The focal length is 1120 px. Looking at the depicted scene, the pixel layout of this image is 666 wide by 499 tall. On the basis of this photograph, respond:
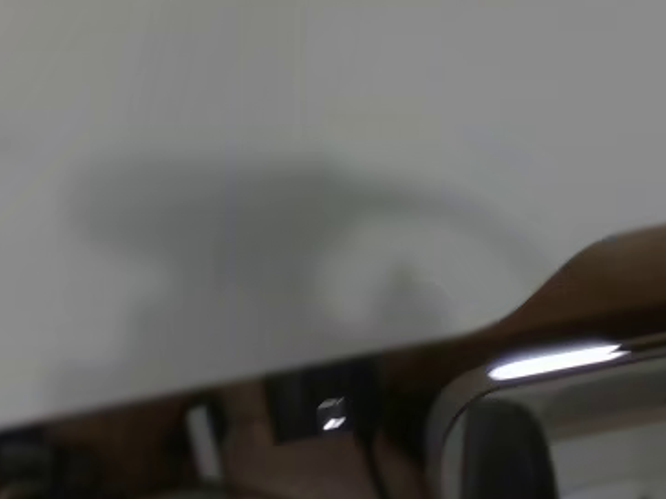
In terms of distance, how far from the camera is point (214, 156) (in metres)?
0.391

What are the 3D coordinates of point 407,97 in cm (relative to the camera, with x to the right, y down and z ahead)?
(2.6, -5.4, 39.3)

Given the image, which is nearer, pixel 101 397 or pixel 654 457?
pixel 101 397

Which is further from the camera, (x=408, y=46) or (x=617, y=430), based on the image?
(x=617, y=430)

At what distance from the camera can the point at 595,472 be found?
2.443ft

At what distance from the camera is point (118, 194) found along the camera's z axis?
390 mm

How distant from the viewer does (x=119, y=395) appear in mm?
396

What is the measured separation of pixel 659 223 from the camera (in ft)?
1.318

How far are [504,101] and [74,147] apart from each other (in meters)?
0.151

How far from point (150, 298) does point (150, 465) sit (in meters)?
0.834

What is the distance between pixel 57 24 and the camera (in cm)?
38.4

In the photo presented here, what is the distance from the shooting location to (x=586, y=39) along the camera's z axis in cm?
39.4

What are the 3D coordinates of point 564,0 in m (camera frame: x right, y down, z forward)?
(0.081, -0.088, 0.392)

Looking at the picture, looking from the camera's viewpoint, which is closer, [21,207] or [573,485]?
[21,207]

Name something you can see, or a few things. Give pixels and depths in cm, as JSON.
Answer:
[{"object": "table", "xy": [288, 11], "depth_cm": 38.8}]

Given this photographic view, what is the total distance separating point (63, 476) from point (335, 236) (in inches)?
34.18

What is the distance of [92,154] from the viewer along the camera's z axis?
0.389 m

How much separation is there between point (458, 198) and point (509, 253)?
1.06 inches
